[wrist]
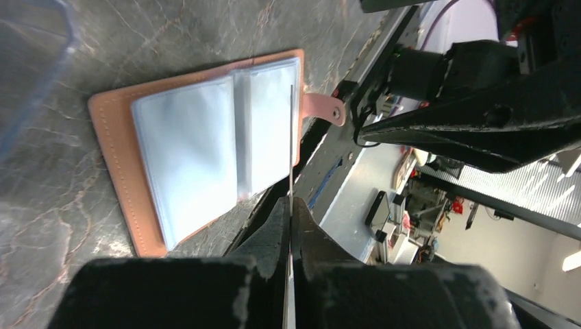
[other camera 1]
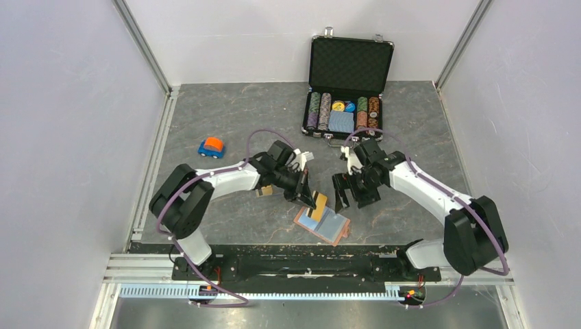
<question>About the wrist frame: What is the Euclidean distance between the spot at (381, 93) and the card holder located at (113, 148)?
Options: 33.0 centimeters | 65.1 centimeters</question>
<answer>33.0 centimeters</answer>
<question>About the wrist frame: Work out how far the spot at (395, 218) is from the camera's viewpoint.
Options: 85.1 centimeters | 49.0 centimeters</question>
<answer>85.1 centimeters</answer>
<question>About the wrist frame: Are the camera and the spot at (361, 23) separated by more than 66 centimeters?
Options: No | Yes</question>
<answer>No</answer>
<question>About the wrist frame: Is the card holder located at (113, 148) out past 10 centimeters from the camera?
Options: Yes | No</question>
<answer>Yes</answer>
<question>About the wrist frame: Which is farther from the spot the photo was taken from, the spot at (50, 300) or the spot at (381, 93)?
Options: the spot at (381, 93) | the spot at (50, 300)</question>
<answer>the spot at (381, 93)</answer>
